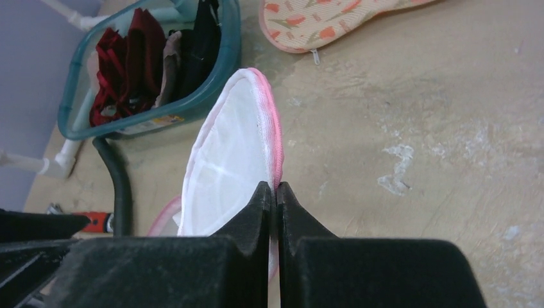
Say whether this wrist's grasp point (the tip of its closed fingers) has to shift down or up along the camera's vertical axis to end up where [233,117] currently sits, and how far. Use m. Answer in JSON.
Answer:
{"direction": "up", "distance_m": 0.049}

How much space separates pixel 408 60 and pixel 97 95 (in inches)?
20.50

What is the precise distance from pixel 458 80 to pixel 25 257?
46.3 centimetres

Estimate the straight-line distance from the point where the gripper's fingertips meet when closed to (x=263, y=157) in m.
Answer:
0.020

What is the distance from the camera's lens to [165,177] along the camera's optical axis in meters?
0.458

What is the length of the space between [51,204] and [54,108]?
0.928ft

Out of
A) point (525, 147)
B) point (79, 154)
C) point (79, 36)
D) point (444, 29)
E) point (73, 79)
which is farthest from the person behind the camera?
point (79, 36)

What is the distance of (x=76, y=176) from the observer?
561 mm

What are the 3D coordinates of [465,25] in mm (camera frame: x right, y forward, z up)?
(226, 331, 159)

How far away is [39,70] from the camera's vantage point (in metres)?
0.659

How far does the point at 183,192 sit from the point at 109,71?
0.305m

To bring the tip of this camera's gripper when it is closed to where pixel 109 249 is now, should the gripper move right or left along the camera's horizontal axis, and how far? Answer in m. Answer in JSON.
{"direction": "left", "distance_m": 0.019}

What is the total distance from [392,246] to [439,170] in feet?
1.013

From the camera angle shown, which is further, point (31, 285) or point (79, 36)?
point (79, 36)

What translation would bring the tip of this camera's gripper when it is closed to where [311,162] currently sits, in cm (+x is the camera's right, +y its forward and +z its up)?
(4.6, 21.1, 1.1)

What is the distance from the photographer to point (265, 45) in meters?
0.453

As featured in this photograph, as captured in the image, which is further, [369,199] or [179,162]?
[179,162]

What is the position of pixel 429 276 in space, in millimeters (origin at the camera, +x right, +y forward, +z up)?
(17, 31, -13)

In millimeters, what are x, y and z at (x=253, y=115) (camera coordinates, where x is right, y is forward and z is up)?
(-17, 196, 31)

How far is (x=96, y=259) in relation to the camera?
0.107ft

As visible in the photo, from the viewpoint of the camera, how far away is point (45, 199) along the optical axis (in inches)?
22.91

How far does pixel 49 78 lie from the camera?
2.213 ft

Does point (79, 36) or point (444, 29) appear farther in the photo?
point (79, 36)

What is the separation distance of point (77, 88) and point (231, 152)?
473mm

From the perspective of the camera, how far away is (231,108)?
0.748 feet

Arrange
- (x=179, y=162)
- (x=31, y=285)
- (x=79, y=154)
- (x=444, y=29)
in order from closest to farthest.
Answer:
(x=31, y=285) → (x=444, y=29) → (x=179, y=162) → (x=79, y=154)

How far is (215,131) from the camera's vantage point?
0.246 metres
